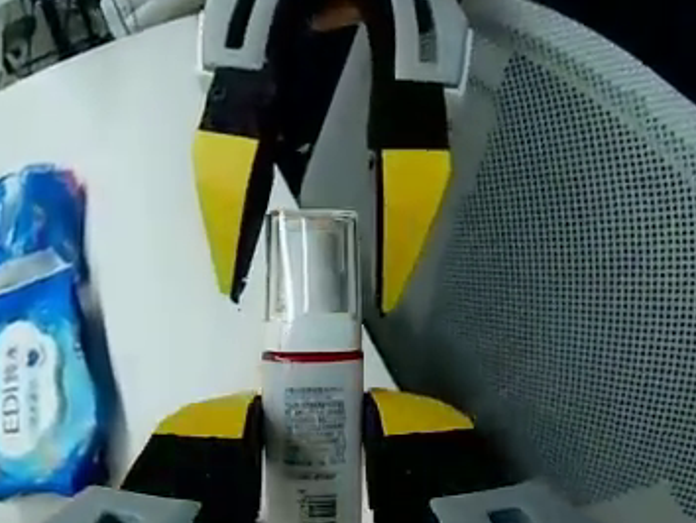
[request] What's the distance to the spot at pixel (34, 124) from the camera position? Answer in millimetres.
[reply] About 435 mm
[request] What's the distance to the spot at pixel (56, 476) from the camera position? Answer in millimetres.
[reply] About 189 mm
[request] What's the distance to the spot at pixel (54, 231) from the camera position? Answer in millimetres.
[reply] About 289 mm
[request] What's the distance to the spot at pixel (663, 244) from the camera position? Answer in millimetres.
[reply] About 160 mm
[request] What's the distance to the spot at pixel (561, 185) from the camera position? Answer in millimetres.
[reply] About 200 mm
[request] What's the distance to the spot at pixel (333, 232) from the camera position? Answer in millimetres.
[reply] About 116 mm
